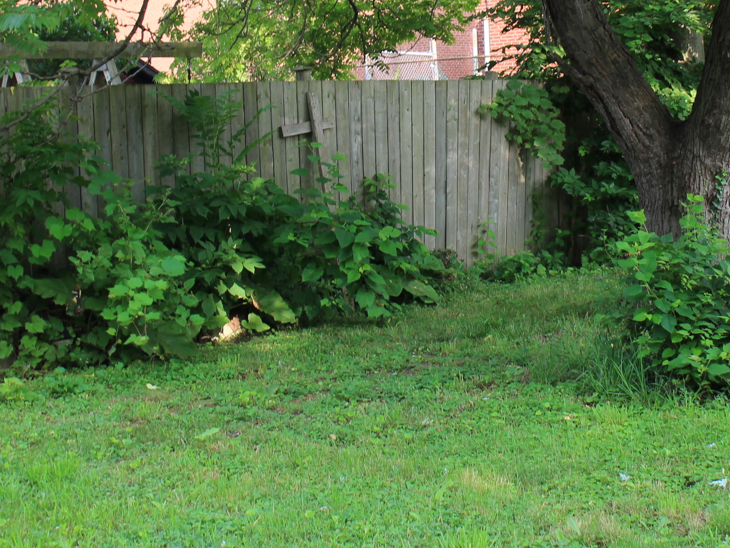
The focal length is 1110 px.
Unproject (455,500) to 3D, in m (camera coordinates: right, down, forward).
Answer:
(0.40, 0.97, 4.83)

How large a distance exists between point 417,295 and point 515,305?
0.81m

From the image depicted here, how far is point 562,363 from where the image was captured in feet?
22.5

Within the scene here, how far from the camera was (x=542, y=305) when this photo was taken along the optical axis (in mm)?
8788

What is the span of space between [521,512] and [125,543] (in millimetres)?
1579

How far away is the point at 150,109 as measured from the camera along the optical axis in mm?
8647

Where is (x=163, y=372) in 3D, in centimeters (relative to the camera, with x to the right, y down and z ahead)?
(-126, 62, 743)

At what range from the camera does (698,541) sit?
423cm

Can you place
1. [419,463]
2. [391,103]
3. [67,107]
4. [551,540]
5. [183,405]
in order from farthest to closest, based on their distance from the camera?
[391,103] → [67,107] → [183,405] → [419,463] → [551,540]

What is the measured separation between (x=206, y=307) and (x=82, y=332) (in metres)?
0.82

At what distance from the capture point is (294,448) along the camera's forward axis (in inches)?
226

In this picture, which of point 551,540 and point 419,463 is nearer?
point 551,540

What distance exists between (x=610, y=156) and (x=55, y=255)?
5.36 meters

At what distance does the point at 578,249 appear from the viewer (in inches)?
429

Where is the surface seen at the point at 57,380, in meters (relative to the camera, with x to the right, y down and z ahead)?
(-1.85, 0.64, 7.21)

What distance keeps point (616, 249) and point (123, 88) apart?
3.99 metres

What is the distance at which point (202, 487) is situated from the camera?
521 cm

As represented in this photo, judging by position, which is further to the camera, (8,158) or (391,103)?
(391,103)

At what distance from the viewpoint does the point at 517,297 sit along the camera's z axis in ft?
30.0

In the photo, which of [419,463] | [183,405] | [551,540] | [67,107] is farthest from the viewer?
[67,107]

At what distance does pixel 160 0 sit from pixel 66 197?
11432 mm

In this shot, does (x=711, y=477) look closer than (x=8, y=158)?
Yes

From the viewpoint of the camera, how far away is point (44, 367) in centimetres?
759
